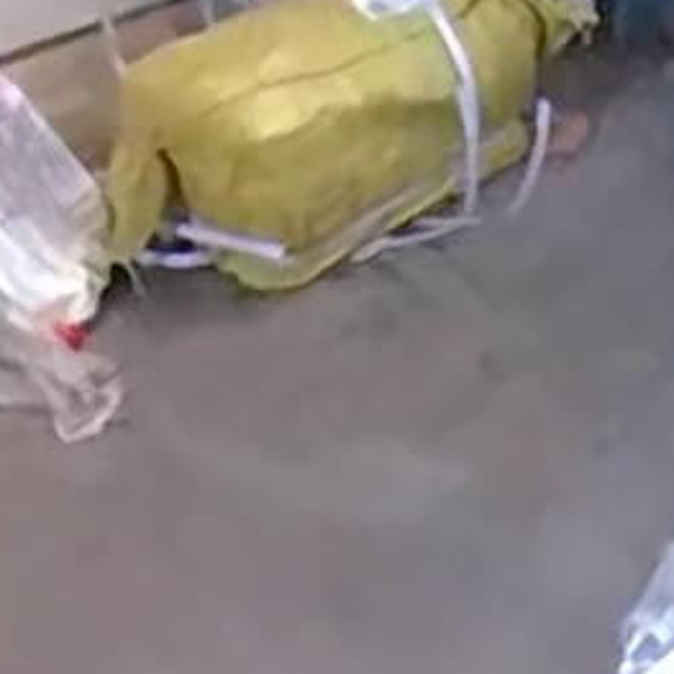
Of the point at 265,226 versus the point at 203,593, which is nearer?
the point at 203,593

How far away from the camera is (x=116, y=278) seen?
1.55m

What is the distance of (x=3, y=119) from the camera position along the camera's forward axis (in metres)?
1.39

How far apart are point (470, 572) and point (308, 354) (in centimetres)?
23.3

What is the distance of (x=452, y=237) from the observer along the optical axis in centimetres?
146.3

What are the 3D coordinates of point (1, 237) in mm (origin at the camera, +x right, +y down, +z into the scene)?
(-271, -81, 1427)

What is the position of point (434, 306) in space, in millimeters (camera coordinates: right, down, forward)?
(80, -25, 1439)

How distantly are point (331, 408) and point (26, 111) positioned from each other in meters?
0.34

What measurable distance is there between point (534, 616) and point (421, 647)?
88 mm

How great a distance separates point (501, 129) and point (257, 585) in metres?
0.47

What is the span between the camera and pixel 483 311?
1428mm

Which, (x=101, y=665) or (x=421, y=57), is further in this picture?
(x=421, y=57)

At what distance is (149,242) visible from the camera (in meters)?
1.55

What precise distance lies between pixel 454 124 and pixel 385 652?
1.453 feet

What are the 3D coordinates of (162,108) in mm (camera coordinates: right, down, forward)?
(-142, -186, 1436)

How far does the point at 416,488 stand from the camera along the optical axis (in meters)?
1.34

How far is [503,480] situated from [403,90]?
354 millimetres

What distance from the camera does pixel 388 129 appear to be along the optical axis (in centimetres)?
144.9

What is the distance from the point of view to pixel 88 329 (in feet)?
4.87

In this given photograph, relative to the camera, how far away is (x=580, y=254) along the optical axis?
5.530 ft
